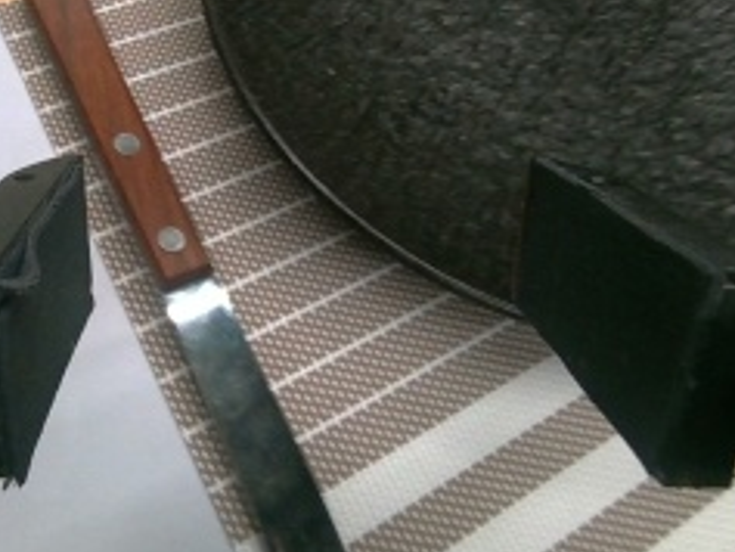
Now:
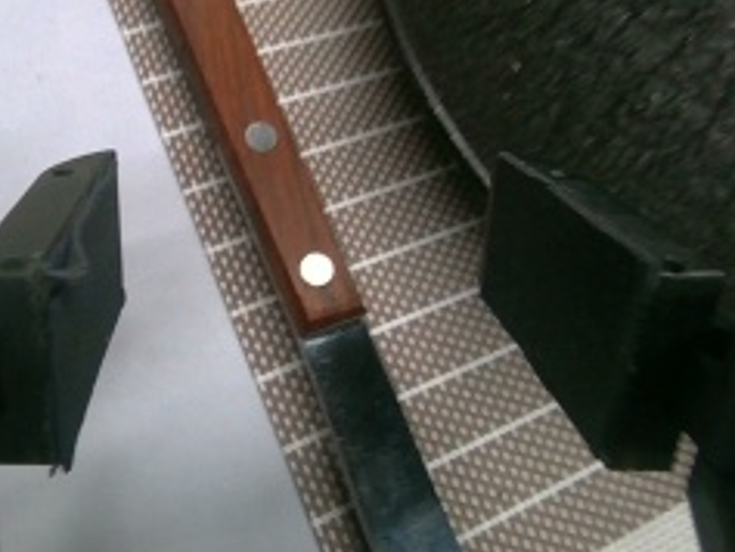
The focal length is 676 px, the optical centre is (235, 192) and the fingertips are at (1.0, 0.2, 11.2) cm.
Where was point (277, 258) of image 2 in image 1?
[142, 234]
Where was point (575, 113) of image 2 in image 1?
[381, 104]
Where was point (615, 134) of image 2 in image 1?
[416, 118]
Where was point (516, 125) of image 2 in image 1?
[328, 117]
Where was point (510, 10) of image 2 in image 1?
[328, 29]
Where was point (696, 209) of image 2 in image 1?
[482, 169]
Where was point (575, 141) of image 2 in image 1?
[380, 125]
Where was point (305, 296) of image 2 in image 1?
[164, 261]
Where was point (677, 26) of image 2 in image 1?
[473, 28]
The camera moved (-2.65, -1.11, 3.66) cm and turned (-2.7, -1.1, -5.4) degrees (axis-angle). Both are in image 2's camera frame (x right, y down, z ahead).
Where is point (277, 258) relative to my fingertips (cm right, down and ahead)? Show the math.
In image 1: (142, 234)
Lens distortion: small
Without the rotation = (142, 234) rotated by (2.7, 1.1, 5.4) degrees = (153, 194)
Parallax in x = 153 − 277 = -124 px
Pixels from centre = 153 − 235 = -82 px
Depth = (focal length × move right − pixels from centre × move ahead) ÷ parallax = (676 × (-2.65) − (-82) × 3.66) ÷ (-124) = (-1791.4 − (-300.12)) ÷ (-124) = -1491.28 ÷ (-124) = 12.0 cm
Right of the camera = (x − centre x) × depth ÷ focal length = (277 − 235) × 12.0 ÷ 676 = 0.7 cm
Down from the camera = (y − centre y) × depth ÷ focal length = (258 − 192) × 12.0 ÷ 676 = 1.2 cm
Offset = (right, down, depth) − fingertips = (0.7, 1.2, 12.0) − (1.0, 0.2, 11.2) = (-0.3, 1.0, 0.8) cm
Would the fingertips close on that exact spot? maybe
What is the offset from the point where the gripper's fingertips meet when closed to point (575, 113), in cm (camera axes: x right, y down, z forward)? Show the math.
In image 1: (381, 104)
Lens distortion: small
Without the rotation = (381, 104) rotated by (2.7, 1.1, 5.4) degrees = (405, 86)
Parallax in x = 405 − 575 = -170 px
Pixels from centre = 405 − 235 = 170 px
Depth = (focal length × move right − pixels from centre × move ahead) ÷ parallax = (676 × (-2.65) − 170 × 3.66) ÷ (-170) = (-1791.4 − 622.2) ÷ (-170) = -2413.6 ÷ (-170) = 14.2 cm
Right of the camera = (x − centre x) × depth ÷ focal length = (575 − 235) × 14.2 ÷ 676 = 7.1 cm
Down from the camera = (y − centre y) × depth ÷ focal length = (113 − 192) × 14.2 ÷ 676 = -1.7 cm
Offset = (right, down, depth) − fingertips = (7.1, -1.7, 14.2) − (1.0, 0.2, 11.2) = (6.1, -1.9, 3.0) cm
Would the fingertips close on that exact spot? no
